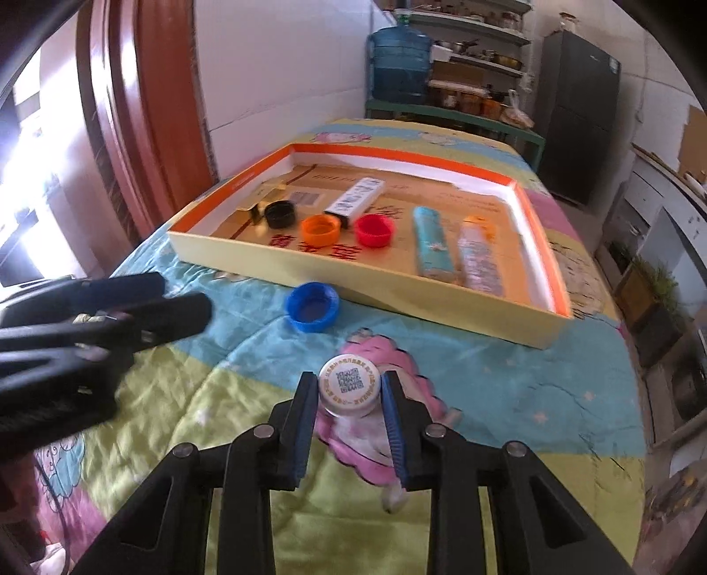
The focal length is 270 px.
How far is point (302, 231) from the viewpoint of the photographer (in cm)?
20.4

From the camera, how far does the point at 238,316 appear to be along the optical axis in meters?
0.165

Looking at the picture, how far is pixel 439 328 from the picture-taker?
158mm

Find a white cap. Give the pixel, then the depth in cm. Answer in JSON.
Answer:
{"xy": [350, 386], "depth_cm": 11.8}

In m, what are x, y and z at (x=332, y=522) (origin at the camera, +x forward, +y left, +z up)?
(0.091, 0.008, -0.093)

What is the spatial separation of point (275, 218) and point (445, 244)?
0.143m

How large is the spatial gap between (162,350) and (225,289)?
0.205 feet

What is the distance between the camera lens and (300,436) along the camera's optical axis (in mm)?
79

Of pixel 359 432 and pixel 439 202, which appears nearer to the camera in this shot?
pixel 359 432

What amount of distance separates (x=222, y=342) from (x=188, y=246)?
0.091 m

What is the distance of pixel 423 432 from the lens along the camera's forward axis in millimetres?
77

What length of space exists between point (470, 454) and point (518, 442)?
18mm

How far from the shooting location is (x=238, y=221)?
9.44 inches

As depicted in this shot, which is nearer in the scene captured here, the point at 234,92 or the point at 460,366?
the point at 460,366

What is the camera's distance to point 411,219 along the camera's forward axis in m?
0.231

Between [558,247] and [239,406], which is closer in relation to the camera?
[239,406]

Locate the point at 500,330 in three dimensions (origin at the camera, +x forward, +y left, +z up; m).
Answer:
(0.147, -0.091, -0.013)

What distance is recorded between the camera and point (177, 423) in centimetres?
11.8
